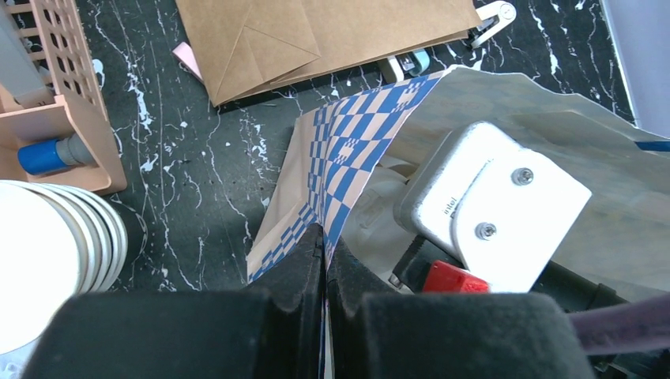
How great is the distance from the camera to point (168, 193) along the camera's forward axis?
35.1cm

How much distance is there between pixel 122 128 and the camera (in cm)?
34.3

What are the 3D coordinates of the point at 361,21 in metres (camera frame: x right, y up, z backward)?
(0.034, 0.179, -0.355)

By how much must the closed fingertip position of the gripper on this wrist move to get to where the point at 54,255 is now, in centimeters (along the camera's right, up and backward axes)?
(-13.9, -1.5, -2.4)

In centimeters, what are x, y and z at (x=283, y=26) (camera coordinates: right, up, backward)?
(-4.2, 15.4, -31.5)

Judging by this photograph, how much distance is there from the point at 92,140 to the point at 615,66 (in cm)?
66.5

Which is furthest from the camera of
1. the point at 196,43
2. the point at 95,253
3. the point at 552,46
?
the point at 552,46

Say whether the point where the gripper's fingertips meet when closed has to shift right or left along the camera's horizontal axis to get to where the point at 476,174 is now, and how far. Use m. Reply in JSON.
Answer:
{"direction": "right", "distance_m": 0.047}

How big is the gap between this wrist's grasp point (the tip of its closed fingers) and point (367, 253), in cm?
13.5

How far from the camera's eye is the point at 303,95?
0.387 m

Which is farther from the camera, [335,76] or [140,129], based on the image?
[335,76]

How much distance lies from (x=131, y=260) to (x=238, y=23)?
0.242 m

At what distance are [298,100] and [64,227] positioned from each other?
26.5cm

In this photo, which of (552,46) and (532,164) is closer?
(532,164)

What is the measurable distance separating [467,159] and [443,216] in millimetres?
19

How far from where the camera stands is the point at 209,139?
36.2cm

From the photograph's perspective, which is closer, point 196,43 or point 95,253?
point 95,253

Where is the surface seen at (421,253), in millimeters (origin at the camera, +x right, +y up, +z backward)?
(28, -18, -103)

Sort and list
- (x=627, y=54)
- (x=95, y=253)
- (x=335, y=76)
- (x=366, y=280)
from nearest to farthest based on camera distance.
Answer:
(x=366, y=280)
(x=95, y=253)
(x=335, y=76)
(x=627, y=54)

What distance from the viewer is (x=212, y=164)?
362 millimetres

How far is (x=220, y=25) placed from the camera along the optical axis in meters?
0.329

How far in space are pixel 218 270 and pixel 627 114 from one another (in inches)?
23.74

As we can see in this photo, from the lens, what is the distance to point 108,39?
0.344 m

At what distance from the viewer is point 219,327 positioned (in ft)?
0.102

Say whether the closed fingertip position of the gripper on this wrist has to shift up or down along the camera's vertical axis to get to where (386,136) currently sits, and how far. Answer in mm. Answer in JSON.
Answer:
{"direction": "up", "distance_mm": 36}

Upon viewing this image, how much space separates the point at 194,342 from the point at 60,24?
0.387 meters

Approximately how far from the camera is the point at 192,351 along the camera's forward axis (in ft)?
0.098
